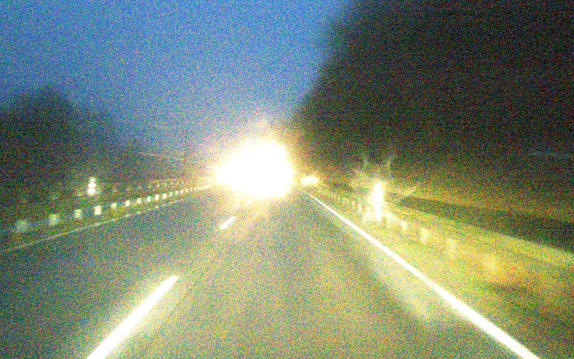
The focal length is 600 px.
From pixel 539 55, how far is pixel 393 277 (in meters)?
10.3

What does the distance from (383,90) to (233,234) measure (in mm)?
23498

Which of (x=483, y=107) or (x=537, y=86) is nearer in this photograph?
(x=537, y=86)

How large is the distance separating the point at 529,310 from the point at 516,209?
539cm

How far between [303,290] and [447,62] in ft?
70.6

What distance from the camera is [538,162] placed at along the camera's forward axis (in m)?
12.7

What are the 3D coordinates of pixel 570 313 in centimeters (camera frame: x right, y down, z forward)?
(326, 147, 692)

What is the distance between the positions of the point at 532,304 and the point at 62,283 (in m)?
5.79

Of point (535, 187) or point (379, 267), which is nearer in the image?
point (379, 267)

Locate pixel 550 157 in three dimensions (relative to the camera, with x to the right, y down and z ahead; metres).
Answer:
(5.43, -0.42, 12.40)

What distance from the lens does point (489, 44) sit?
19.0 m

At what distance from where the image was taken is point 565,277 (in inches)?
260

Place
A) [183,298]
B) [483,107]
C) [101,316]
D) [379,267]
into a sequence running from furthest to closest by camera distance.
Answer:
[483,107]
[379,267]
[183,298]
[101,316]

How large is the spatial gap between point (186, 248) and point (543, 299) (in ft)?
20.6

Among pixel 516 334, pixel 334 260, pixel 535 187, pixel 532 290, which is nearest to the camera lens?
pixel 516 334

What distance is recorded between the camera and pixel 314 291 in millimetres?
7665

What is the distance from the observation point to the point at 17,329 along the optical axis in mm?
5802

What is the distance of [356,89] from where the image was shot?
142 feet

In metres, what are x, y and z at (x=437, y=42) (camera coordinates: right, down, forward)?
(7.21, -6.24, 28.86)

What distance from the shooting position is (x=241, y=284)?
8.04 meters

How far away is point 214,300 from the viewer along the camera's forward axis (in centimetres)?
709

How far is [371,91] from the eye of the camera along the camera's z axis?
3975 cm

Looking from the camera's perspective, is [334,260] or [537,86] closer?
[334,260]
